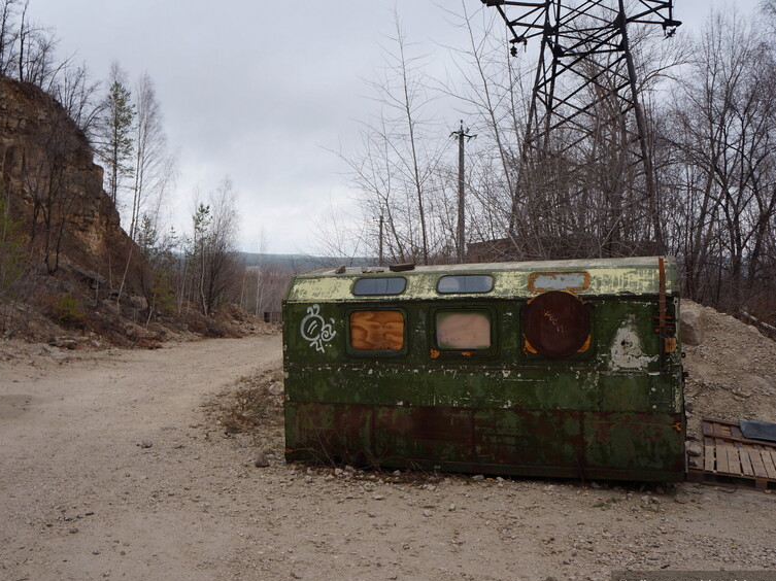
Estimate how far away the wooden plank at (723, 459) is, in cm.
562.9
